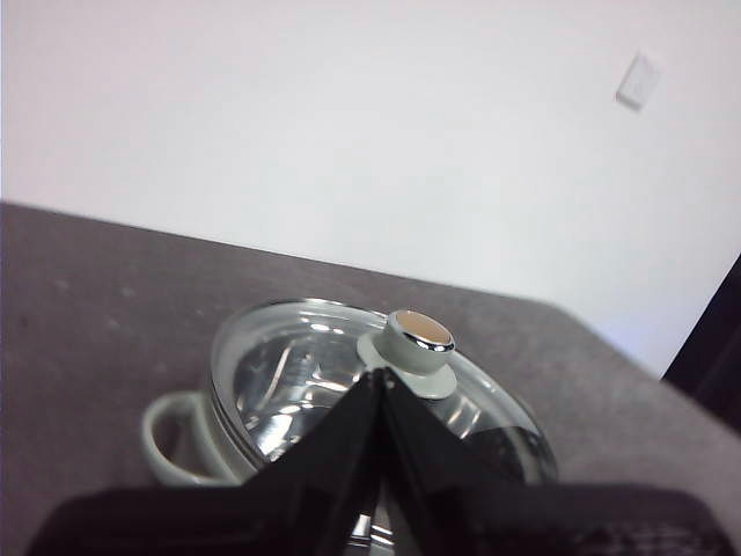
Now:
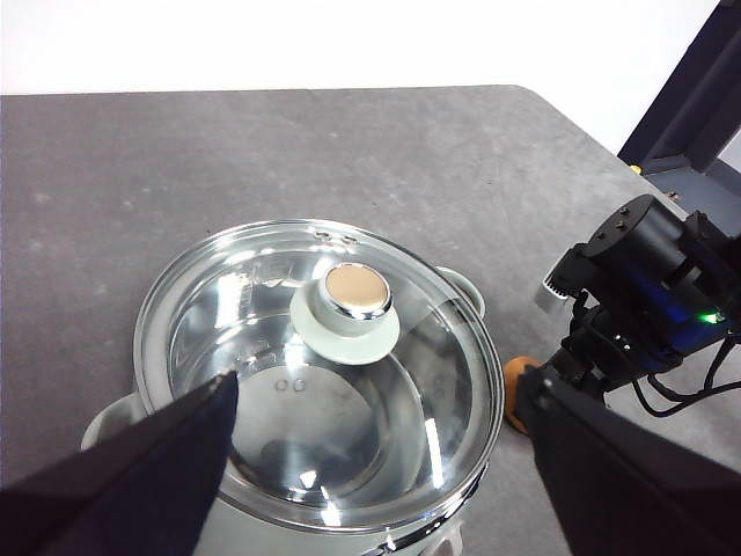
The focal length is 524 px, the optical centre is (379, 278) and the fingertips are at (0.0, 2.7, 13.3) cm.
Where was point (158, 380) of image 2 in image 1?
[226, 387]
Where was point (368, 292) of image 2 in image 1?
[432, 332]
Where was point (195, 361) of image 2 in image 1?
[254, 418]
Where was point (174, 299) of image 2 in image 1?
[245, 337]
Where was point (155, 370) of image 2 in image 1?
[225, 379]
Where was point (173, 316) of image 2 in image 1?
[244, 350]
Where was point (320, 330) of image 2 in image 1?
[382, 362]
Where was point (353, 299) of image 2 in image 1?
[418, 332]
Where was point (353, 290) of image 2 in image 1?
[418, 327]
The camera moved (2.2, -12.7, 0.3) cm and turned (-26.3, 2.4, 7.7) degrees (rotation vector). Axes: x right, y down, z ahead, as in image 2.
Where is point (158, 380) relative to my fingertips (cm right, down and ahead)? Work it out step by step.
Same point in image 1: (226, 387)
Lens distortion: small
Corrected for the turn = (226, 387) rotated by (26.3, -2.4, -7.7) degrees = (201, 164)
Parallax in y = 164 - 380 = -216 px
Pixels from centre = 164 - 278 = -114 px
Depth = (focal length * move down - pixels from centre * move ahead) / parallax = (524 * (-12.7) - (-114) * 0.3) / (-216) = (-6654.8 - (-34.2)) / (-216) = -6620.6 / (-216) = 30.7 cm
Right of the camera = (x - centre x) * depth / focal length = (158 - 379) * 30.7 / 524 = -12.9 cm
Down from the camera = (y - centre y) * depth / focal length = (380 - 278) * 30.7 / 524 = 6.0 cm
Offset = (right, down, depth) - fingertips = (-12.9, 6.0, 30.7) - (0.0, 2.7, 13.3) = (-12.9, 3.3, 17.4) cm
Between the fingers? no
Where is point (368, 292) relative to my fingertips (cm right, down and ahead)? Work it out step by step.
Same point in image 1: (432, 332)
Lens distortion: small
Corrected for the turn = (432, 332) rotated by (26.3, -2.4, -7.7) degrees = (402, 77)
Parallax in y = 77 - 292 = -215 px
Pixels from centre = 77 - 278 = -201 px
Depth = (focal length * move down - pixels from centre * move ahead) / parallax = (524 * (-12.7) - (-201) * 0.3) / (-215) = (-6654.8 - (-60.3)) / (-215) = -6594.5 / (-215) = 30.7 cm
Right of the camera = (x - centre x) * depth / focal length = (368 - 379) * 30.7 / 524 = -0.6 cm
Down from the camera = (y - centre y) * depth / focal length = (292 - 278) * 30.7 / 524 = 0.8 cm
Offset = (right, down, depth) - fingertips = (-0.6, 0.8, 30.7) - (0.0, 2.7, 13.3) = (-0.6, -1.9, 17.4) cm
Between the fingers? no
